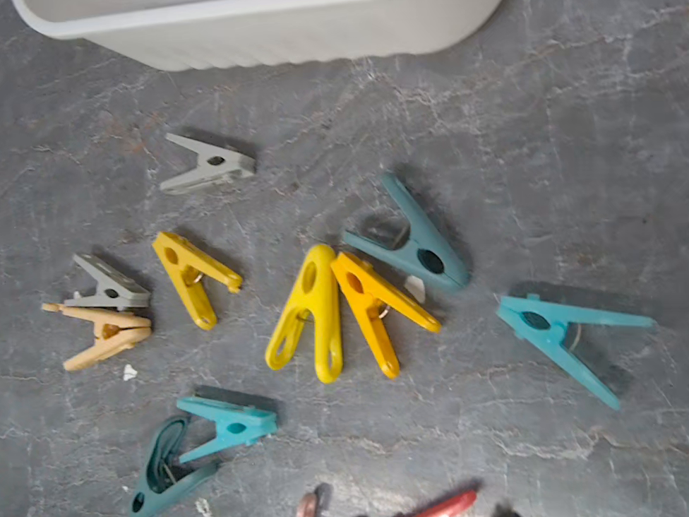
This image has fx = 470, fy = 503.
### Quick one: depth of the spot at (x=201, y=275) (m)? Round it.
I'd estimate 0.27 m.

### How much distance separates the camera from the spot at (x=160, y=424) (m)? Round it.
That's 0.26 m.

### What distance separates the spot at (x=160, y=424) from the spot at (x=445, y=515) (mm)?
~152 mm

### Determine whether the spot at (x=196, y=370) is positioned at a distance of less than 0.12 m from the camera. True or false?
False.

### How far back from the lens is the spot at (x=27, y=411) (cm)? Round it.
Estimated at 34 cm.

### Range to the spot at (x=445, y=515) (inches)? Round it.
The depth is 7 in.

